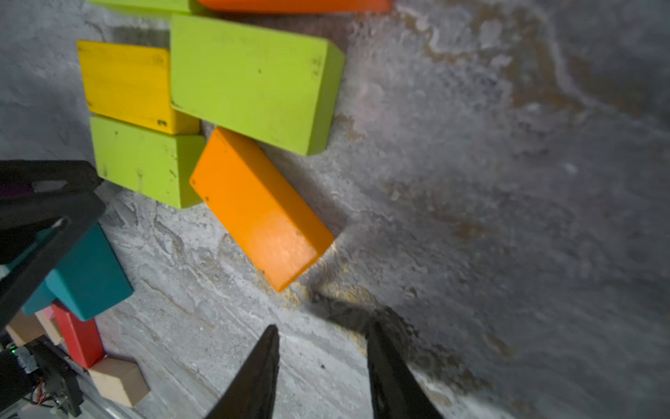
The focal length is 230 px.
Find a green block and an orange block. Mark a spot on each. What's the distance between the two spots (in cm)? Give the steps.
Green block: at (257, 79), depth: about 7.4 cm
Orange block: at (280, 233), depth: about 8.3 cm
Difference across the image: about 4.6 cm
Depth difference = 8.3 - 7.4 = 0.9 cm
Total distance = sqrt(difference across the image^2 + depth difference^2) = sqrt(4.6^2 + 0.9^2) = 4.7 cm
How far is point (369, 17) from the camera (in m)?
0.069
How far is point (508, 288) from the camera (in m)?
0.073
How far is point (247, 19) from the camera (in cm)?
8.4
